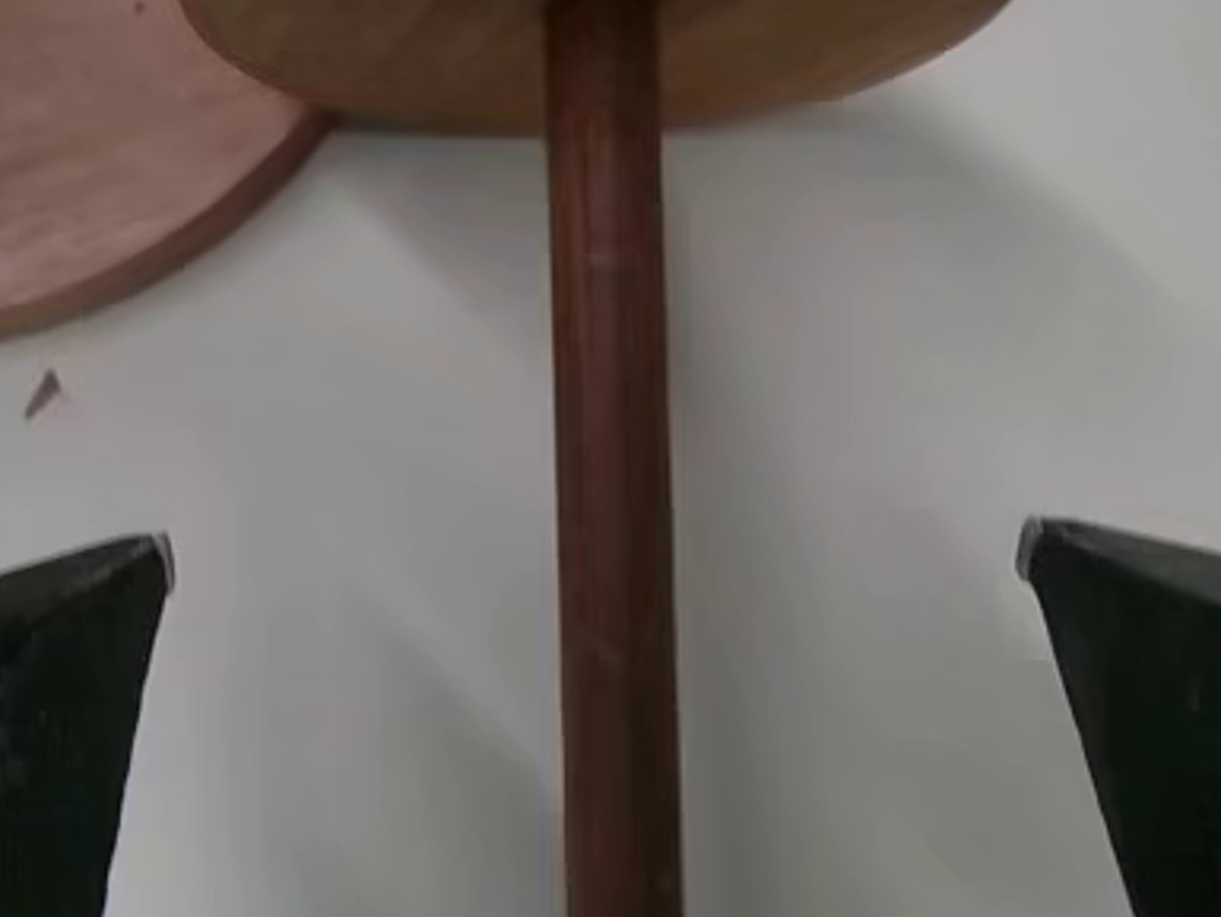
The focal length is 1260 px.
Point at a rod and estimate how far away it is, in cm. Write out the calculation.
Position in the image: (616, 652)
Endpoints: (559, 603), (673, 600)
Size in the image = sqrt((673 - 559)^2 + (603 - 600)^2) = 114 px
Real size: about 1.1 cm
Distance = focal length * real size / size in the image = 1260 * 1.1 / 114 = 12.2 cm
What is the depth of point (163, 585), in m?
0.10
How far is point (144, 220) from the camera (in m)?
0.17
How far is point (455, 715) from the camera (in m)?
0.16
